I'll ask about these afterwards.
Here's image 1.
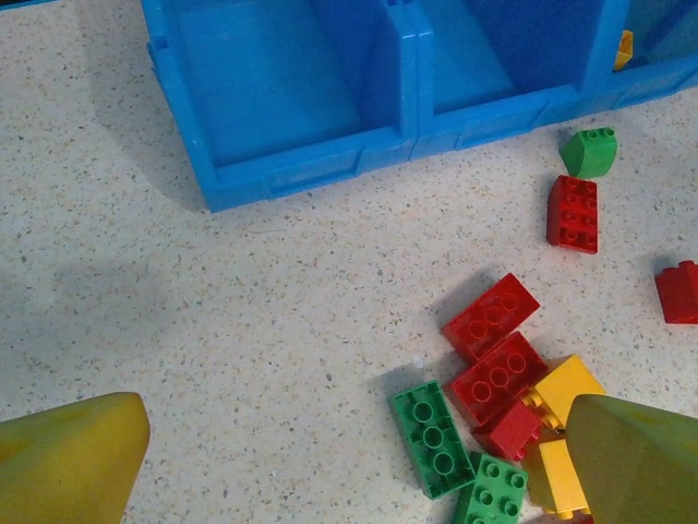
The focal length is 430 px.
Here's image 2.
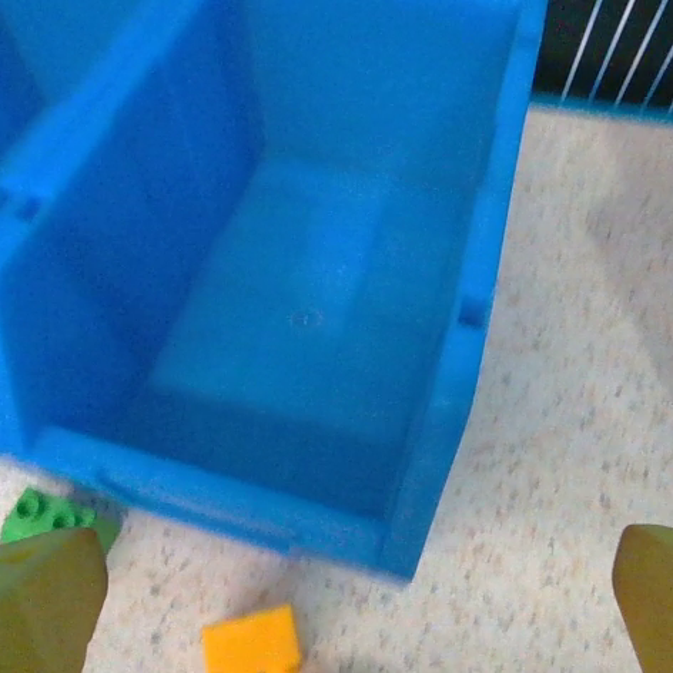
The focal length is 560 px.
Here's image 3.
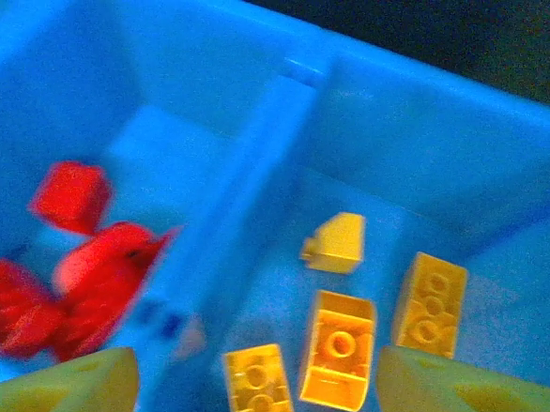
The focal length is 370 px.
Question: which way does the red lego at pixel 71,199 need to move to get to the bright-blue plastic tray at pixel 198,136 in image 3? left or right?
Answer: Right.

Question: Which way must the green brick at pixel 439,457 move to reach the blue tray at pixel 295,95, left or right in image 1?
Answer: Left.

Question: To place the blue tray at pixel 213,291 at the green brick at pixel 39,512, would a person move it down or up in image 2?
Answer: Down.

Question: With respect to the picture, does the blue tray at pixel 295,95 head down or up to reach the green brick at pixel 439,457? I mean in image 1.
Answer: Down.

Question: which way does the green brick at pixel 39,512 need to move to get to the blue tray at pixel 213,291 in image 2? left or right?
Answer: Right.

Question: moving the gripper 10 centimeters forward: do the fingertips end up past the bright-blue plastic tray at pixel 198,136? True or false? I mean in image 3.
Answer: False.

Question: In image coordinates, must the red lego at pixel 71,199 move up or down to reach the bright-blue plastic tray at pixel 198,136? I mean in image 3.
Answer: Up.

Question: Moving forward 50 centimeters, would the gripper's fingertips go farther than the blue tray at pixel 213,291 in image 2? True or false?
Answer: True.

